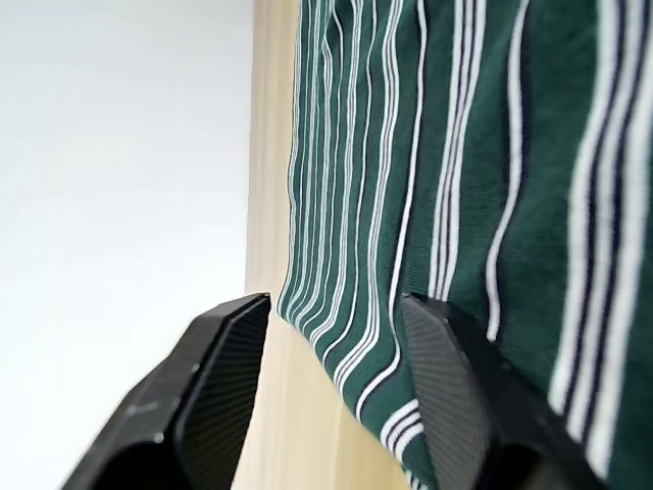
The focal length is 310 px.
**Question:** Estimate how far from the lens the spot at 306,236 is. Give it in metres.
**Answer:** ~0.260m

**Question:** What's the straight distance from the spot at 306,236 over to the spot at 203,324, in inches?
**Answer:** ~7.5in

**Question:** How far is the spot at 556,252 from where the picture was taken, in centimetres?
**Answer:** ~6.5cm

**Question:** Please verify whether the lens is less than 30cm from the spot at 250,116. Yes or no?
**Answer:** No

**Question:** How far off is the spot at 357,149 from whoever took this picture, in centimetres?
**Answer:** ~16.5cm

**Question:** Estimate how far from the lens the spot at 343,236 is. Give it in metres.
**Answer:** ~0.184m

